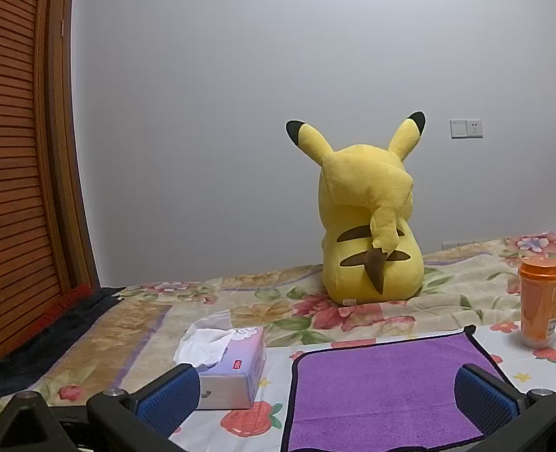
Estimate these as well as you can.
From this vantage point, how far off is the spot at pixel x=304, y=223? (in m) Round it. 1.88
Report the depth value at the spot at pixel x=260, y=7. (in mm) 1742
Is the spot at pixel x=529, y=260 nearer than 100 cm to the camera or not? Yep.
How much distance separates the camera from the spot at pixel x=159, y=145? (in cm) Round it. 187
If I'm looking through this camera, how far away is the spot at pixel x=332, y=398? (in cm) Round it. 47
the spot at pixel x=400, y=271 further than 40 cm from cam Yep.
